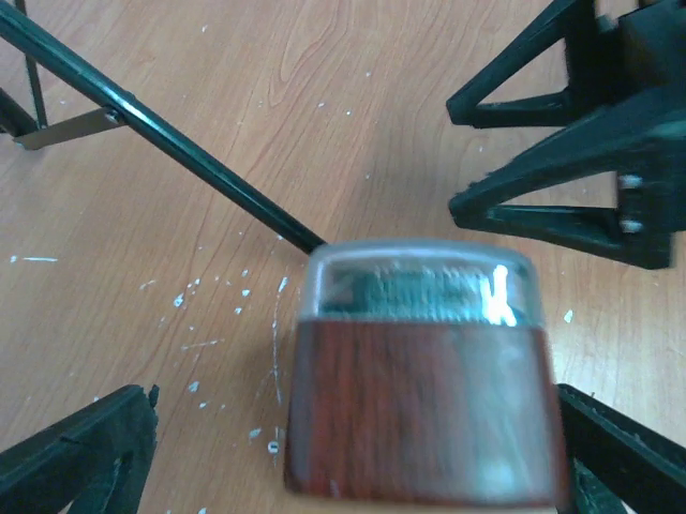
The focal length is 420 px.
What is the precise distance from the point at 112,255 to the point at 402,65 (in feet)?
0.867

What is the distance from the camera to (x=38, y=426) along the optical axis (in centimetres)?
24.4

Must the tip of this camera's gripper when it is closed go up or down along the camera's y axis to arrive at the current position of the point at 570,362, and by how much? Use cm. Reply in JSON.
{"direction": "down", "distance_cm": 2.7}

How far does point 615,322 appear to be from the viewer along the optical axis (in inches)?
10.05

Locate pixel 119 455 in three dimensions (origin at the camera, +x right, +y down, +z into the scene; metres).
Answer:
(-0.043, 0.039, 0.082)

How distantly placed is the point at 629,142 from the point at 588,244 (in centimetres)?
5.0

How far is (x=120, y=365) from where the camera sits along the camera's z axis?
0.842 feet

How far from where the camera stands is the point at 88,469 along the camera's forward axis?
2.85 inches

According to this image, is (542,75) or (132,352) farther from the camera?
(542,75)

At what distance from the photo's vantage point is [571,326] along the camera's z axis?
0.256m

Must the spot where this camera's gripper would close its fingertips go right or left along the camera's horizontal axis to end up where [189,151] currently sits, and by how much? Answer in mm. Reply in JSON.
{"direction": "left", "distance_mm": 75}

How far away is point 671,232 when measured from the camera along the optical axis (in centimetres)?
14.0

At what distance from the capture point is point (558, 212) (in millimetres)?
167

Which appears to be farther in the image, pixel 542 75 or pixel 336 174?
pixel 542 75

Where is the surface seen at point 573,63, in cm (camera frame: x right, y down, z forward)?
(11.0, -9.1, 19.5)

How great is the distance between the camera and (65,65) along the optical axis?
176 mm

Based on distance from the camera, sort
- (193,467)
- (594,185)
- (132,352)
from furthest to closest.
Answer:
1. (594,185)
2. (132,352)
3. (193,467)

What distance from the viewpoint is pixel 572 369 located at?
0.806 ft

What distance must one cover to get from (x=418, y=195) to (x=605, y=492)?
0.233 meters

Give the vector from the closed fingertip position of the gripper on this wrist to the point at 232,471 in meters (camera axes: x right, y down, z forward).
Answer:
(-0.061, 0.084, 0.137)

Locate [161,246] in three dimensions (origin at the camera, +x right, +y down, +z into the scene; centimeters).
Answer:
(-12.2, -0.8, 28.6)

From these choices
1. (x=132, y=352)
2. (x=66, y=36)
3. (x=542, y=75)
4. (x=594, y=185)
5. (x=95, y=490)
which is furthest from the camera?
(x=66, y=36)

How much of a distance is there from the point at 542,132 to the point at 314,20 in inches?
8.42

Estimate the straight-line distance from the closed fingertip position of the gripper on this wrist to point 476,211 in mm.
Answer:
106

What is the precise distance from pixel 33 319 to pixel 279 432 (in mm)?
177

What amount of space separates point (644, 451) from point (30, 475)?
0.091 metres

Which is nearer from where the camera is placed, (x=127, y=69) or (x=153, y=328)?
(x=153, y=328)
